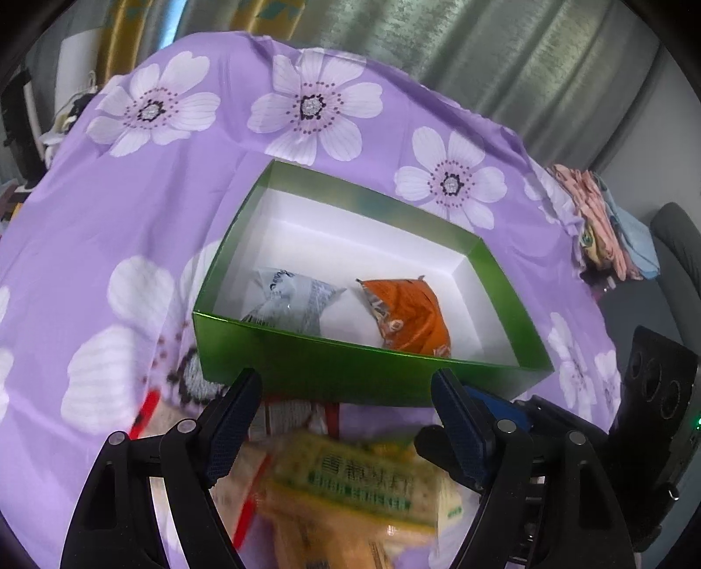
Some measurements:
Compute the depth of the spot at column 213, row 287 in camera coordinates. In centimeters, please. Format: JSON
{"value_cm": 14.1}
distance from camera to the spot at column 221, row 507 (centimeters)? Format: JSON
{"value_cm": 11.2}
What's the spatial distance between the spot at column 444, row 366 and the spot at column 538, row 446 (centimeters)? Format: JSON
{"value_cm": 9.0}
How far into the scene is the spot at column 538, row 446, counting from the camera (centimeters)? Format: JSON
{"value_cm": 6.3}
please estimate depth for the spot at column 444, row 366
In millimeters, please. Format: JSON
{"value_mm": 152}
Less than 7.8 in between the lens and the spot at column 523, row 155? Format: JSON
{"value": false}
